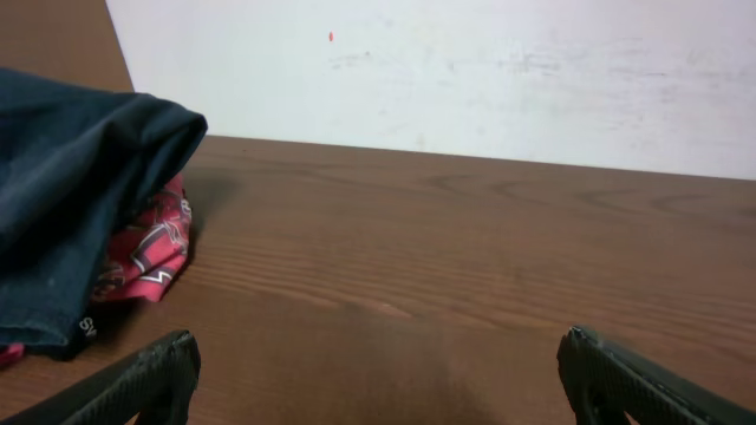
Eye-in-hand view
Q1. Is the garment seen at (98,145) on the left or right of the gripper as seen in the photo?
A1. left

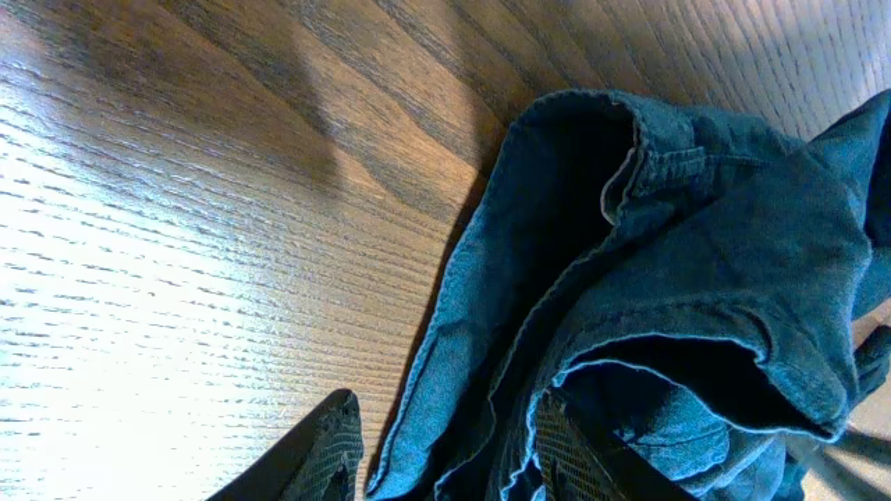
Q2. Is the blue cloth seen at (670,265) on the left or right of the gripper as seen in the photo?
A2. right

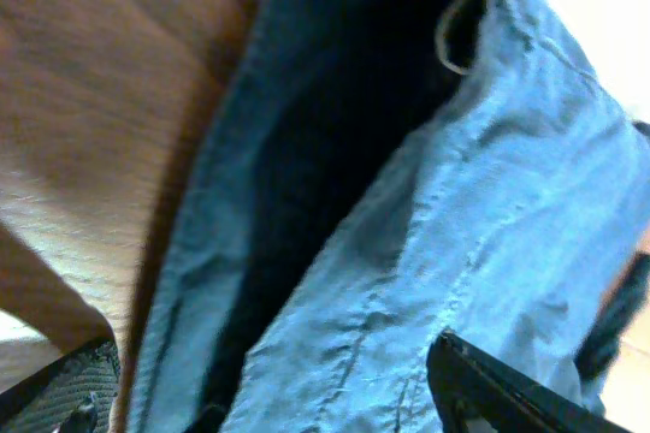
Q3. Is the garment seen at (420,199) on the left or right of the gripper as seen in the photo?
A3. right

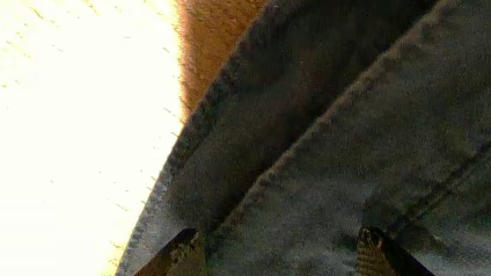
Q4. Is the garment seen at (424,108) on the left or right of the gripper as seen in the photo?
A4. right

